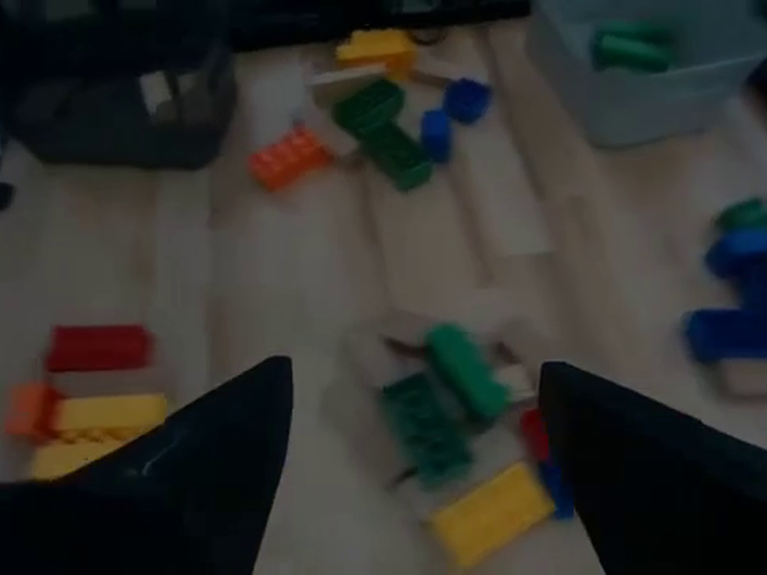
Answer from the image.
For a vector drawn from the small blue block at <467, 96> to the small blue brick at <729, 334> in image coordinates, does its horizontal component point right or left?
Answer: right
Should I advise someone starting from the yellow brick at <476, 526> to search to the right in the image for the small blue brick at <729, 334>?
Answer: yes
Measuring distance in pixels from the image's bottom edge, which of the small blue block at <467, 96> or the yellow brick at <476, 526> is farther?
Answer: the small blue block
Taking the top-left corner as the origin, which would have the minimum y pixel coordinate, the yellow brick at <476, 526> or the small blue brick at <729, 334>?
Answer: the small blue brick
